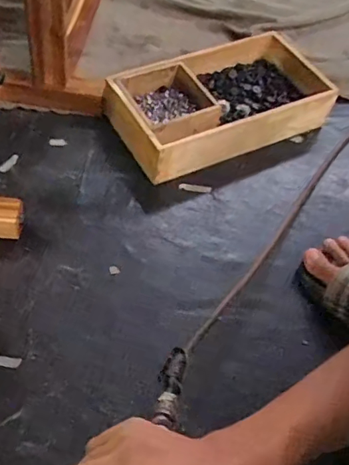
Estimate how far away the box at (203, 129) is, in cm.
92.6
